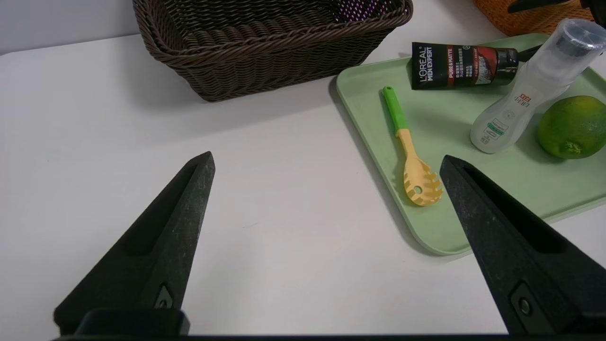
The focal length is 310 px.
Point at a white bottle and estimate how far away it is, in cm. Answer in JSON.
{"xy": [575, 44], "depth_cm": 24.1}
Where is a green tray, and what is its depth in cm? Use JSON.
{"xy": [558, 186], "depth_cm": 34.6}
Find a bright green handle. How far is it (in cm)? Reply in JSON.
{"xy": [400, 124], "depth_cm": 36.3}
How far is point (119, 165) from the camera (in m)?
0.33
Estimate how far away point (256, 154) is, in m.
0.35
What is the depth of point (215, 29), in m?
0.44
